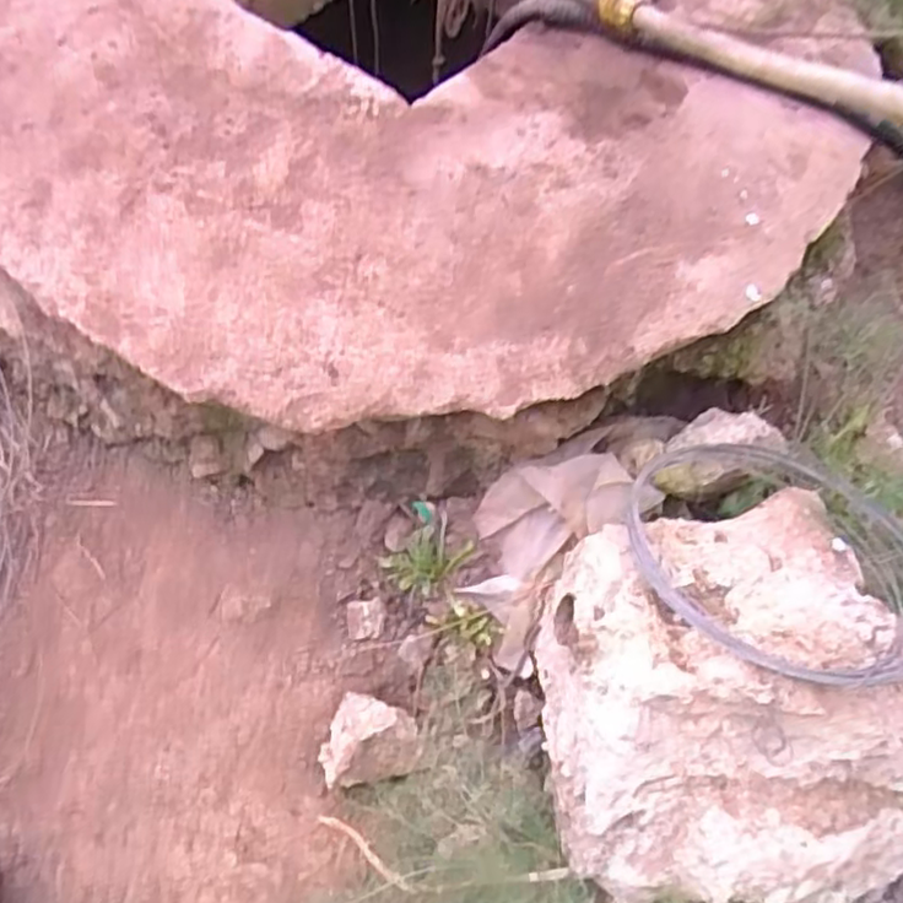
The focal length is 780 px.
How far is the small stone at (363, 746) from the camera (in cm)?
82.4
